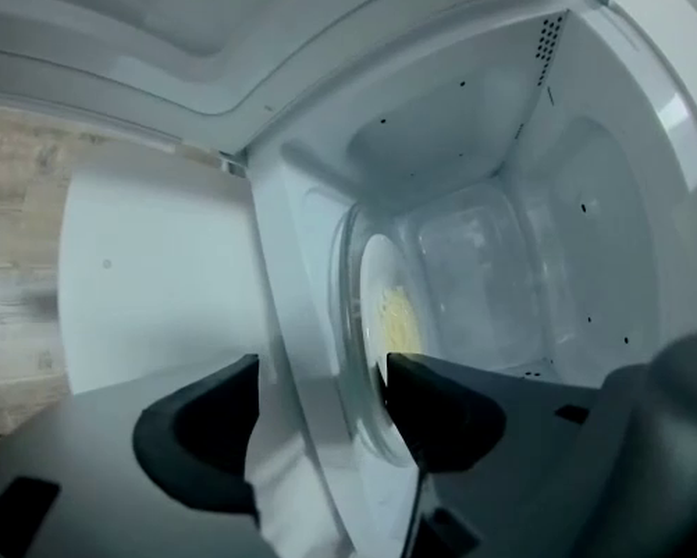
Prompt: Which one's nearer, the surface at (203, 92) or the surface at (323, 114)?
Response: It's the surface at (203, 92).

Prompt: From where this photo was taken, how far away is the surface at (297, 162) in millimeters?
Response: I'd estimate 127 millimeters.

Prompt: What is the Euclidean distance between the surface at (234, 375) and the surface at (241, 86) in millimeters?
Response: Approximately 132 millimeters.

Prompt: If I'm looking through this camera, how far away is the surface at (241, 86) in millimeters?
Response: I'd say 71 millimeters.

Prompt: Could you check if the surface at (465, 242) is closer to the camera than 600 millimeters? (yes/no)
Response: Yes.

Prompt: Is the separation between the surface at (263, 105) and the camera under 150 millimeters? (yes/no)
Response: Yes.

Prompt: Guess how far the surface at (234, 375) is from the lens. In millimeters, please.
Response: It's roughly 66 millimeters from the lens.

